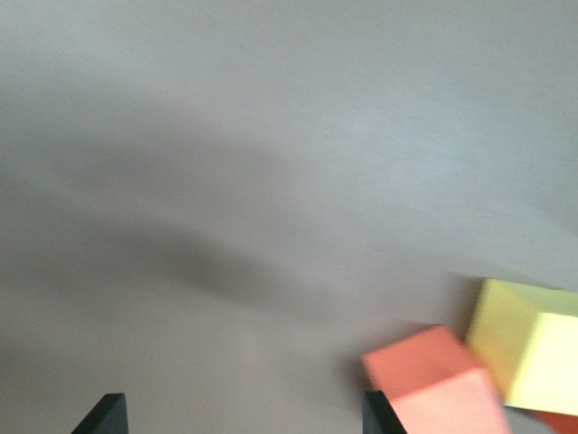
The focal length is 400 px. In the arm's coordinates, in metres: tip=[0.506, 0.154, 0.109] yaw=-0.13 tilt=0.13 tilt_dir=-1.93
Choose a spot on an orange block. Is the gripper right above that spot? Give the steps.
Orange block: pixel (442, 392)
Spot straight below the gripper: (259, 298)
Offset right in the picture: about 0.109 m
Offset up in the picture: about -0.041 m
Picture right, in the arm's axes = (cos(yaw), sin(yaw)) = (cos(-0.13), sin(-0.13)) = (0.992, -0.130)
Picture up, in the arm's axes = (-sin(yaw), cos(yaw)) = (0.130, 0.992)
Move = offset right * picture right + offset up * picture up = 0.109 * (0.992, -0.130) + (-0.041) * (0.130, 0.992) = (0.103, -0.055) m
New position = tip + move = (0.506, 0.154) + (0.103, -0.055) = (0.609, 0.099) m
Distance to move = sqrt(0.103^2 + (-0.055)^2) = 0.117 m
Lined up (within 0.02 m)? 0.117 >= 0.02, so no
